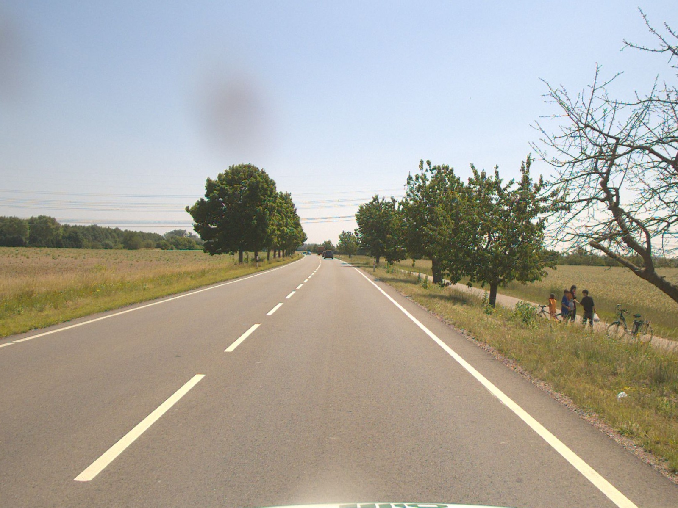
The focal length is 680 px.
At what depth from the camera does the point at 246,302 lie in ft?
67.9

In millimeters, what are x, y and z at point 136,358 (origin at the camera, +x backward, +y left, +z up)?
(-9644, 2825, -1399)

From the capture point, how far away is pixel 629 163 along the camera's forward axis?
12.1m

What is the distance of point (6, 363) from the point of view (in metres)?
9.14

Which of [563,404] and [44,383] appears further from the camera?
[44,383]

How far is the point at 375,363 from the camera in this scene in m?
9.48

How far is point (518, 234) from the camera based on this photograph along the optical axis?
24.6m

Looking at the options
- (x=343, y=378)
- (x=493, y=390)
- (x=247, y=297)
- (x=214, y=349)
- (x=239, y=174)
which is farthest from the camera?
(x=239, y=174)

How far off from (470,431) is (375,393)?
1.73 meters

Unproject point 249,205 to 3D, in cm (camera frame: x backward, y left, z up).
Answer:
(-6700, 869, 454)

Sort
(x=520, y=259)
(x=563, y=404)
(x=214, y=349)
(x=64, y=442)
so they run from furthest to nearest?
1. (x=520, y=259)
2. (x=214, y=349)
3. (x=563, y=404)
4. (x=64, y=442)

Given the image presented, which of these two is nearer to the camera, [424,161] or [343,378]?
[343,378]

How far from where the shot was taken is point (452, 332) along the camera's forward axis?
13.1 m

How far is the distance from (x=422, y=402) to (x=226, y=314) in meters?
10.1

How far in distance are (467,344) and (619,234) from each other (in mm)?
3065

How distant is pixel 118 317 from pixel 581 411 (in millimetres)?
11415

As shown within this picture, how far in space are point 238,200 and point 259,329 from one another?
5587 centimetres

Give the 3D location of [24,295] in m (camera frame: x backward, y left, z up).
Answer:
(-18.92, 8.58, -1.09)

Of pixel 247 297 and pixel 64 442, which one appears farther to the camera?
pixel 247 297

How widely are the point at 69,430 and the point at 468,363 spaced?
18.0ft

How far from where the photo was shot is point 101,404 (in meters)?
6.81

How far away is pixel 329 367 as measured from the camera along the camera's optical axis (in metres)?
9.14

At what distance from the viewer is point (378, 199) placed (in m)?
76.1
